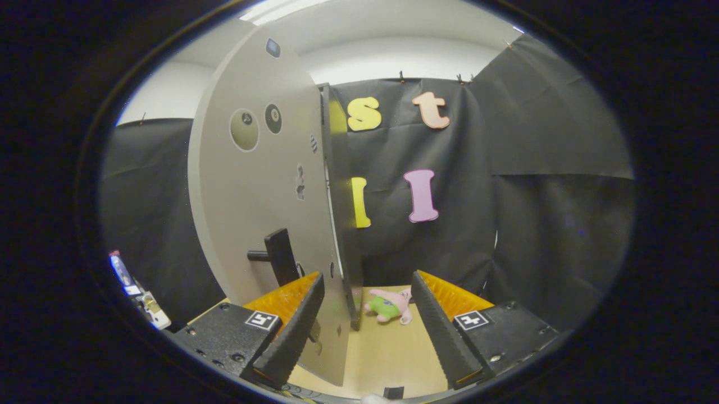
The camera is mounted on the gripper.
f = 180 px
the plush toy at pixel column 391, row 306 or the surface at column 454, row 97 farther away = surface at column 454, row 97
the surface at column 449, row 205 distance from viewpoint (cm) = 94.7
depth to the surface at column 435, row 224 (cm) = 97.2
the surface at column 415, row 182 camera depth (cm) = 93.3
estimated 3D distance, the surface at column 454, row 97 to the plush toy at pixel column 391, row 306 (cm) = 129.6
